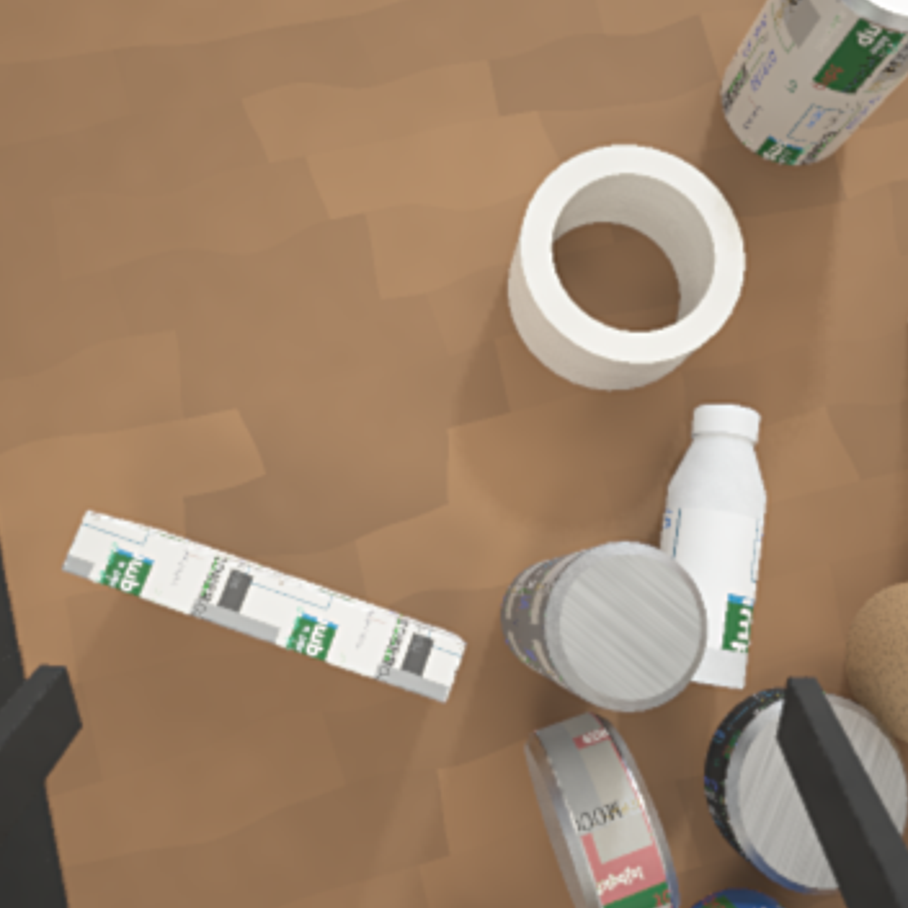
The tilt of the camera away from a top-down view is 11 degrees.
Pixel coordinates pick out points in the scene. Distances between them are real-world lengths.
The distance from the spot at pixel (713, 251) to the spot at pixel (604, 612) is 0.20 m.
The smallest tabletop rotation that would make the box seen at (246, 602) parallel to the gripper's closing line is 18 degrees.
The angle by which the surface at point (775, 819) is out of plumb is 90 degrees.
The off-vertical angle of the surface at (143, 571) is 90 degrees.
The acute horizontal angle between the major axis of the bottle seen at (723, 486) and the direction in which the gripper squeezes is 81 degrees.
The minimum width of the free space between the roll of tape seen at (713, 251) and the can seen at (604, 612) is 0.09 m.
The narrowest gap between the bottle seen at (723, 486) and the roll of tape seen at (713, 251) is 0.02 m.
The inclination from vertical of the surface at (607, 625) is 90 degrees.
